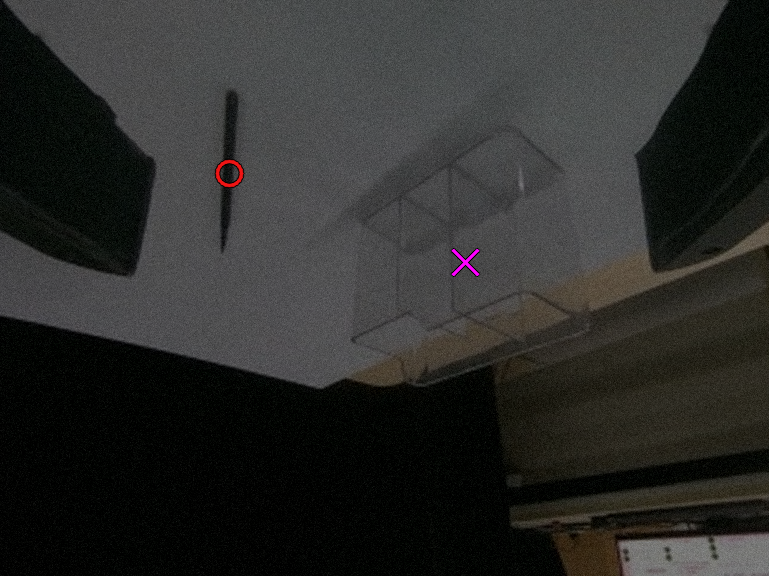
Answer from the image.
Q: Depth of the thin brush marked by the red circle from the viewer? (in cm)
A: From the lens, the thin brush marked by the red circle is about 29.8 cm away.
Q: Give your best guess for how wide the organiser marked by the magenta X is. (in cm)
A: The organiser marked by the magenta X measures 13.2 cm across.
